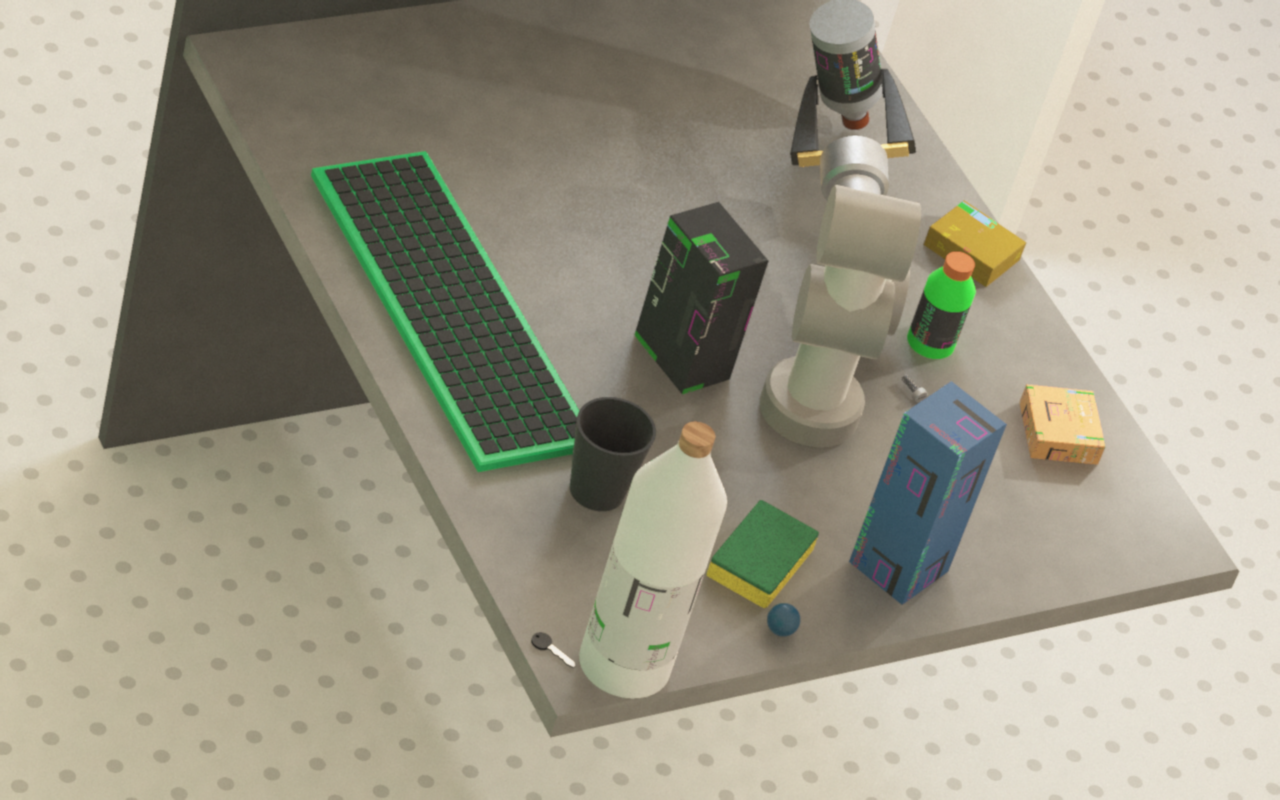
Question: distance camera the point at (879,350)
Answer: 4.02 m

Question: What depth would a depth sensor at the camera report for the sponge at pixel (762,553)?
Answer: 3.95 m

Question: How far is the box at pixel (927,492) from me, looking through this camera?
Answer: 3.88 m

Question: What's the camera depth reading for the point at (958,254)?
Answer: 4.19 m

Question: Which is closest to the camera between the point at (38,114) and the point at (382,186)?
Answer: the point at (382,186)

